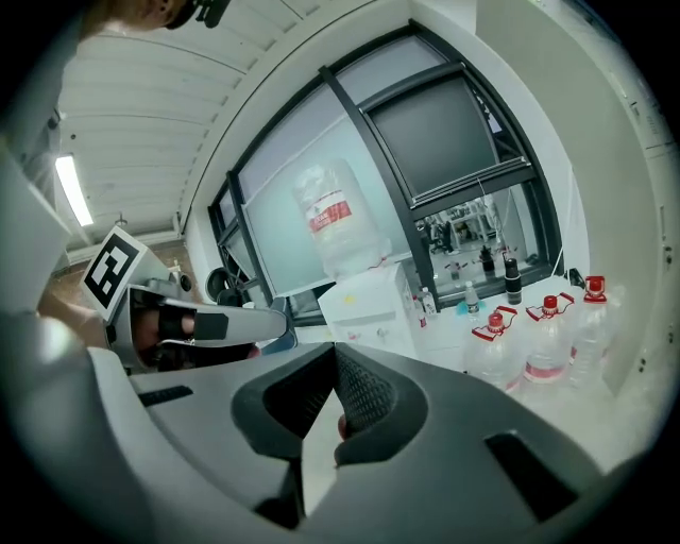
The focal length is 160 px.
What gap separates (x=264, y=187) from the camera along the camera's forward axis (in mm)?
1598

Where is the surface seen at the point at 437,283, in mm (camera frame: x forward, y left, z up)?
(1092, -751, -126)

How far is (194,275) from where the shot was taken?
256.7 cm

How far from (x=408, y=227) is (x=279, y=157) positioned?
4.685 feet

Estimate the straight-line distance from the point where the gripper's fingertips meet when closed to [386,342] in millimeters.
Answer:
513

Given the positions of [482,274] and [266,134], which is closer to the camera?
[482,274]

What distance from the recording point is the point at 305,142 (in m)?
1.235

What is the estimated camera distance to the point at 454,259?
1.038m

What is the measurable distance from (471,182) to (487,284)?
699mm

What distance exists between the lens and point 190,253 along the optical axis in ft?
8.069

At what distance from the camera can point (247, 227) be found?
1846 mm

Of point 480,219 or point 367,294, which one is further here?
point 480,219

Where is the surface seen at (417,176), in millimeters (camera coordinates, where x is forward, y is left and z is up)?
(906, -519, 584)

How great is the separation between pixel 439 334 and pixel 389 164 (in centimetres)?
106.4

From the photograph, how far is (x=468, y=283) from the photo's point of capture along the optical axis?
689mm

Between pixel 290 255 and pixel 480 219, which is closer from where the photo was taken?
pixel 480 219

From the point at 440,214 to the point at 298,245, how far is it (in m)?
1.239

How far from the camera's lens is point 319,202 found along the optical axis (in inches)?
21.63

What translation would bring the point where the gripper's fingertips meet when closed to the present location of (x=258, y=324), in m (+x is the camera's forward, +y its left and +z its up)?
(0.009, 0.055, 0.007)

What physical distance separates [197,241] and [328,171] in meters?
2.802

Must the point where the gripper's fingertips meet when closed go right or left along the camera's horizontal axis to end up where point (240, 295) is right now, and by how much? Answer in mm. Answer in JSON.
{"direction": "left", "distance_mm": 493}

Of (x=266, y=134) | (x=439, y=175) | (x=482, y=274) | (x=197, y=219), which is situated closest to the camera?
(x=439, y=175)

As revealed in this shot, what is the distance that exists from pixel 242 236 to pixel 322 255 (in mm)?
1677

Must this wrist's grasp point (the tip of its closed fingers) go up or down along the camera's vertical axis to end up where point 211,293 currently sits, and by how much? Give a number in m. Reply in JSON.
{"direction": "down", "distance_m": 0.078}

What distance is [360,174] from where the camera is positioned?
1.084 m

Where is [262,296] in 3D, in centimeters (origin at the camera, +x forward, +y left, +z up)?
(226.0, 111.3, -45.7)

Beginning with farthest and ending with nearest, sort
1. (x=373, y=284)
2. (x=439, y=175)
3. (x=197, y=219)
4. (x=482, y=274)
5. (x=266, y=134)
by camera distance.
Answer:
(x=197, y=219) → (x=266, y=134) → (x=482, y=274) → (x=439, y=175) → (x=373, y=284)
